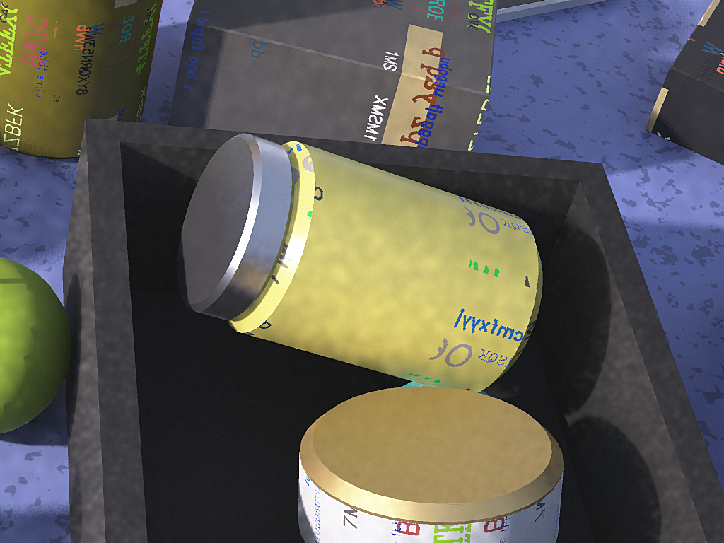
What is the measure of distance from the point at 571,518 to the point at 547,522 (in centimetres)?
9.4

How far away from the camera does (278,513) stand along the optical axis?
2.068ft

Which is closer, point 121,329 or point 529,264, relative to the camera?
point 121,329

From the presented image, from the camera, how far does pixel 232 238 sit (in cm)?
58.9

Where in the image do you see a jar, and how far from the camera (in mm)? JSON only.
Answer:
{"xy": [358, 264], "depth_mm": 595}

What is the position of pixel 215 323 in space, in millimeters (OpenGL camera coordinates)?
(-56, -20, -694)

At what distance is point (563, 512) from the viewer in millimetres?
661

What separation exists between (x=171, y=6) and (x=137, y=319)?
0.715 feet

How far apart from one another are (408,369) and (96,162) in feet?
0.43

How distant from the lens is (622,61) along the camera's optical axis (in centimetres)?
90.2

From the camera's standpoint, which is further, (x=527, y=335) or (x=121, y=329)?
(x=527, y=335)

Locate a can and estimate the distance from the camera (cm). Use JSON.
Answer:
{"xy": [428, 471], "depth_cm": 56.4}

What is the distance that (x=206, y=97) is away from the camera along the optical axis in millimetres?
762

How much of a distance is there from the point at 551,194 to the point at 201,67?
0.528 feet

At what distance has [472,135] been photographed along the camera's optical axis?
2.496 feet

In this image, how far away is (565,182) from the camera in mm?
691

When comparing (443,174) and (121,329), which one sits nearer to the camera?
(121,329)

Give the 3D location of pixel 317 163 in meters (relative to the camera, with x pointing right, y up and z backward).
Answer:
(-0.015, 0.036, -0.601)

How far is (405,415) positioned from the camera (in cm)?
59.7
